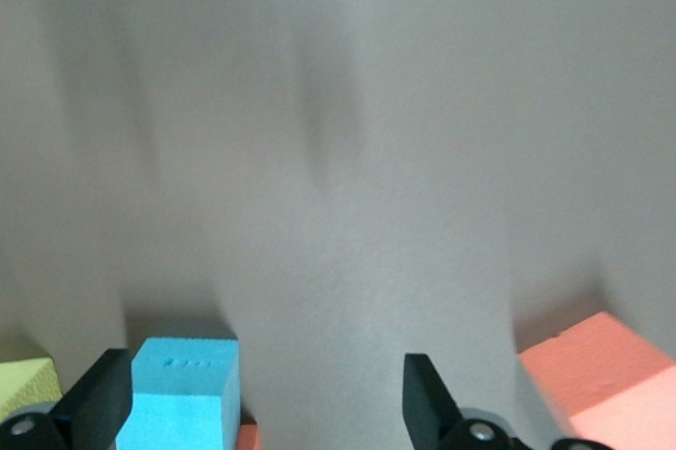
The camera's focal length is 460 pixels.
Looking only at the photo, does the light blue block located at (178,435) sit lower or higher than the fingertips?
Lower
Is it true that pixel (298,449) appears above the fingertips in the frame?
No
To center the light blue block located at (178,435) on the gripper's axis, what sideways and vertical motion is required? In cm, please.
5.1 cm left; 6.4 cm down
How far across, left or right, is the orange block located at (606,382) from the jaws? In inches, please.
6.8 in right
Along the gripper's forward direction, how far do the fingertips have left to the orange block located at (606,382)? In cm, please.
About 7.4 cm
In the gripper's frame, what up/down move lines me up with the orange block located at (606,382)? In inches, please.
1.6 in down
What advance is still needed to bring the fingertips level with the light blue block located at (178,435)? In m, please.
About 0.068 m
